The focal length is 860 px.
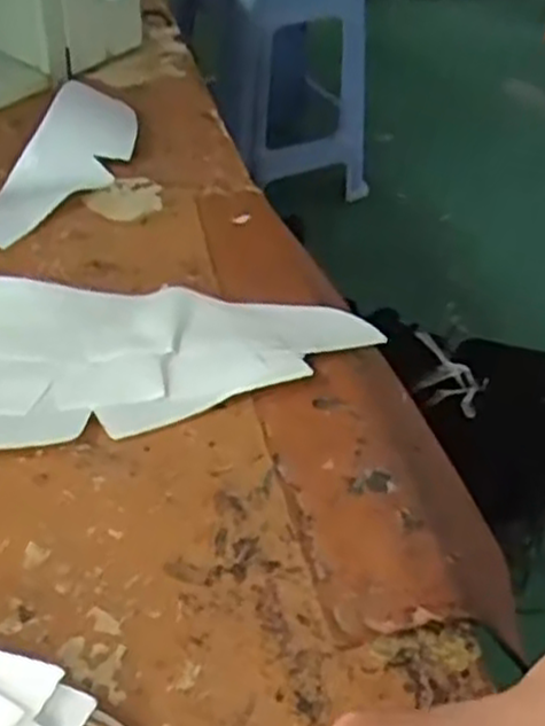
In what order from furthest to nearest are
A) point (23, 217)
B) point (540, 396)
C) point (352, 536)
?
point (540, 396), point (23, 217), point (352, 536)

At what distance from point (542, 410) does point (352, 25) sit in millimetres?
856

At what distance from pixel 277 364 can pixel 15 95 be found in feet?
1.152

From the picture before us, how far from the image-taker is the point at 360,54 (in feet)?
5.816

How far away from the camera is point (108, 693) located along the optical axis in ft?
1.069

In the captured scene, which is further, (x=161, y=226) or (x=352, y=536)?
(x=161, y=226)

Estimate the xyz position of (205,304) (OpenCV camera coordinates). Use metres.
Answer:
(-0.037, -0.032, 0.483)

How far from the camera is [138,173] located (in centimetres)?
60.1

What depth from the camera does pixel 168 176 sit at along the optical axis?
0.608m

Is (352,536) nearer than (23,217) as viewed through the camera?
Yes

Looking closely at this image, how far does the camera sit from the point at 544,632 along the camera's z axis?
3.654 ft

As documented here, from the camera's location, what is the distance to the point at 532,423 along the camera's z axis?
4.256 feet

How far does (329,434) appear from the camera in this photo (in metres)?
0.423

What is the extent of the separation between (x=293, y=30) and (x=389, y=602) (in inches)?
56.68

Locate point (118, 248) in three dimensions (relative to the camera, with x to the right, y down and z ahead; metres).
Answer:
(-0.094, -0.070, 0.531)

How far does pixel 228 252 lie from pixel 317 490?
19.1 centimetres

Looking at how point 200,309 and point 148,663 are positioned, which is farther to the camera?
point 200,309

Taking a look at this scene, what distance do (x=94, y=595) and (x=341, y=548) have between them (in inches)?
4.18

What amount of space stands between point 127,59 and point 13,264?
0.296m

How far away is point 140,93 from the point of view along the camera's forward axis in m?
0.682

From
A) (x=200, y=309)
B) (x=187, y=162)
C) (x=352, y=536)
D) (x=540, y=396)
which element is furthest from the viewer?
(x=540, y=396)

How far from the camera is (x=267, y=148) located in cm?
180.7

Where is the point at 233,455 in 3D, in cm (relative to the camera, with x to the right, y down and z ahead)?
(-1.9, 4.5, 41.4)
